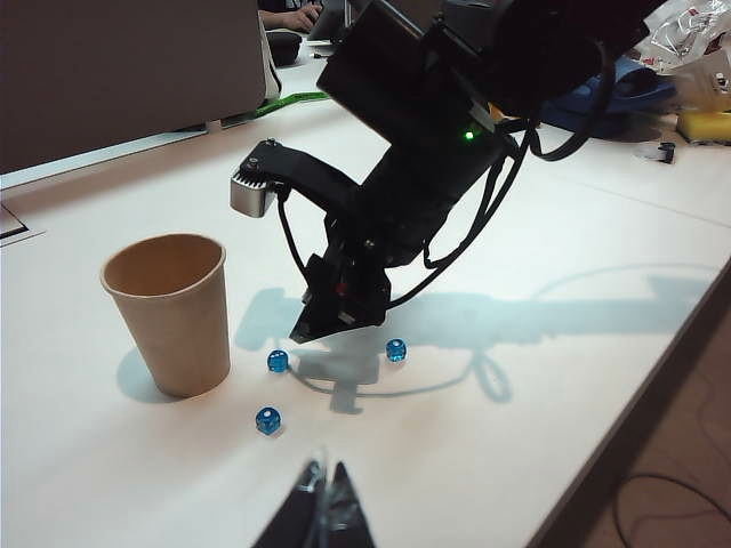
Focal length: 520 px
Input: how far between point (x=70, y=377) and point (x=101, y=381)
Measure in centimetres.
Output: 2.4 cm.
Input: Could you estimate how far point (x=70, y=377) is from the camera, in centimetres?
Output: 37.5 cm.
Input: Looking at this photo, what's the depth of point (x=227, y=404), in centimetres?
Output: 35.3 cm.
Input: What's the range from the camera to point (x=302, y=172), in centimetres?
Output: 32.4 cm.
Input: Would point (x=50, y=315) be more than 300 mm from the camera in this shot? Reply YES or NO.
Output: YES.
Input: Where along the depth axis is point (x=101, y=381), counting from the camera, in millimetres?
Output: 371 mm.
